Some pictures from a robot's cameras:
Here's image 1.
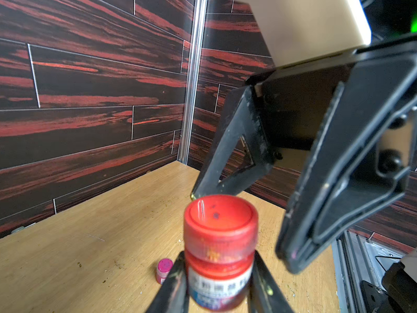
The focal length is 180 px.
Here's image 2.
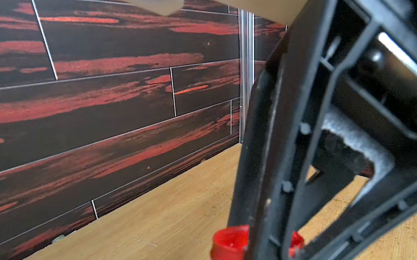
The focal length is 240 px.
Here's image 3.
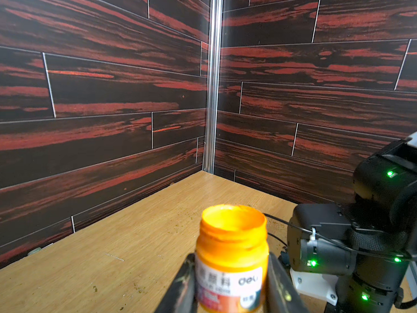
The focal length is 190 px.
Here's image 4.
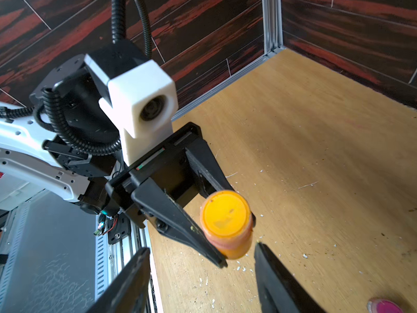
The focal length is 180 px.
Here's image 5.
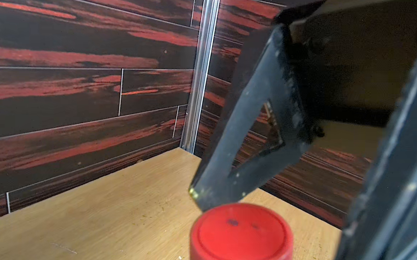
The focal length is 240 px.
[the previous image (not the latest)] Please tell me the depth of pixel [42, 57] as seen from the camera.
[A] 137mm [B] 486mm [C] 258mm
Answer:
[B] 486mm
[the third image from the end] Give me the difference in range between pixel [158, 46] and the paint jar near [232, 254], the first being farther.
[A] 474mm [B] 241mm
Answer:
[A] 474mm
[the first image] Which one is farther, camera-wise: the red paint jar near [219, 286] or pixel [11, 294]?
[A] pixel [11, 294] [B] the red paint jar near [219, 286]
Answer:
[A] pixel [11, 294]
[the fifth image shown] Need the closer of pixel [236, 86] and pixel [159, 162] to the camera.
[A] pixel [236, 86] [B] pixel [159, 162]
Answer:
[A] pixel [236, 86]
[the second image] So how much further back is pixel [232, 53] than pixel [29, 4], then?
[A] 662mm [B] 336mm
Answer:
[B] 336mm
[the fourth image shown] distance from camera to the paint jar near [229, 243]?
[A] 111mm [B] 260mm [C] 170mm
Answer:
[A] 111mm
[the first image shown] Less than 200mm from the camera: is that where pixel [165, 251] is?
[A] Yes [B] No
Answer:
[B] No
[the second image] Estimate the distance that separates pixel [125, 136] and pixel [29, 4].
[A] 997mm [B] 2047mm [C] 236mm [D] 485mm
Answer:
[C] 236mm
